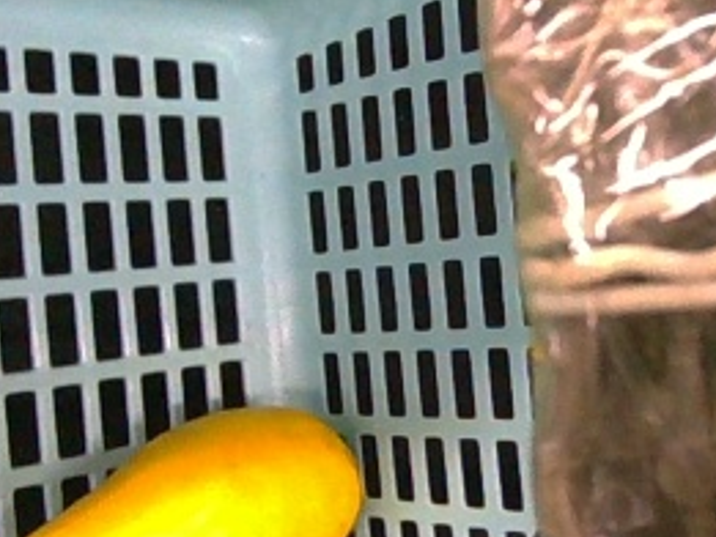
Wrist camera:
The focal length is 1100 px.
I need to know: is the surface at <451, 195> over 100mm from the camera?
Yep
How much distance separates the camera from the surface at <34, 319>?
Approx. 320mm
camera to the surface at <149, 157> distance pls
Approx. 348mm
How far are the surface at <149, 157> and the surface at <272, 327> from each other?
Approx. 64mm
For this image, determine the depth of the surface at <253, 371>.
Approx. 350mm
